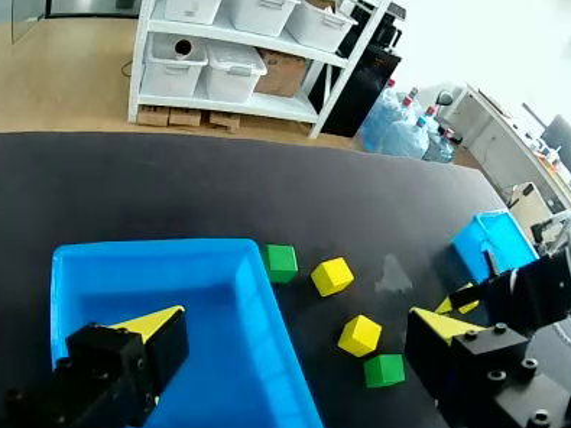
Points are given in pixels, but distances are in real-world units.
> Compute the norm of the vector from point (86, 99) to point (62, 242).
5.2 ft
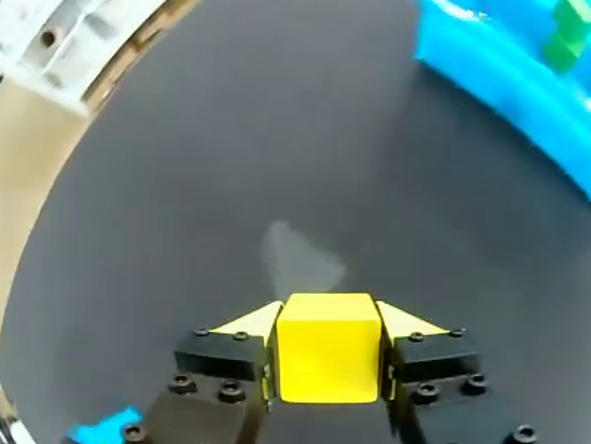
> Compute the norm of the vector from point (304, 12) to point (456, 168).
0.6 ft
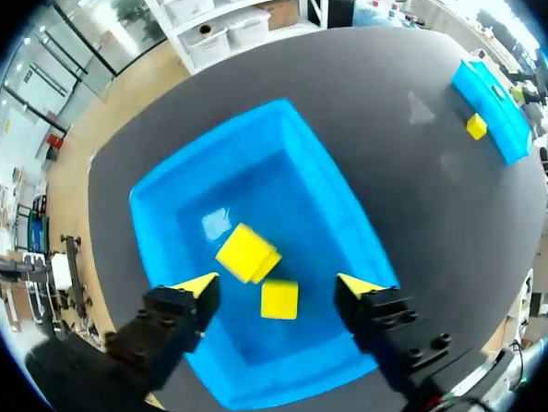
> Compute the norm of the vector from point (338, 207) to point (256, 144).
0.3 ft
